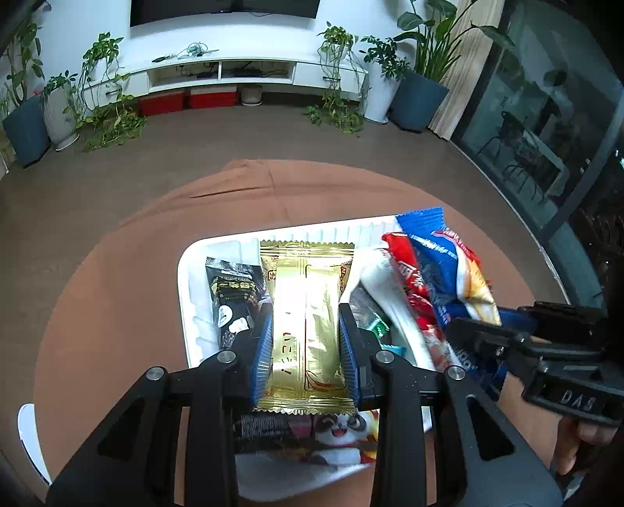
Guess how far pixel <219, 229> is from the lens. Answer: 22.5 cm.
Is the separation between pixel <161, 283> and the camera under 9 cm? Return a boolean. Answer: False
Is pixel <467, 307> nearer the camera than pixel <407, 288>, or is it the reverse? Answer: Pixel <467, 307>.
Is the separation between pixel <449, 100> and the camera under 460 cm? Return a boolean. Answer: True
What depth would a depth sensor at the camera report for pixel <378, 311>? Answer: 19.1 cm.
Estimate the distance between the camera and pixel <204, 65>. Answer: 119.8 cm.
